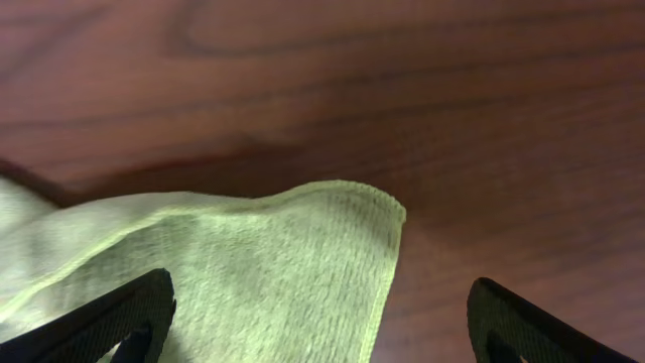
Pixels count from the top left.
<question>What lateral correction lines the TCP up with the cloth at (278,261)? A rough figure will do.</question>
<answer>Estimate: 2 cm to the left.</answer>
<question>Along the tool's pointing axis, how far past the tip is the cloth at (278,261)? A rough figure will do.</question>
<answer>About 5 cm along the axis.</answer>
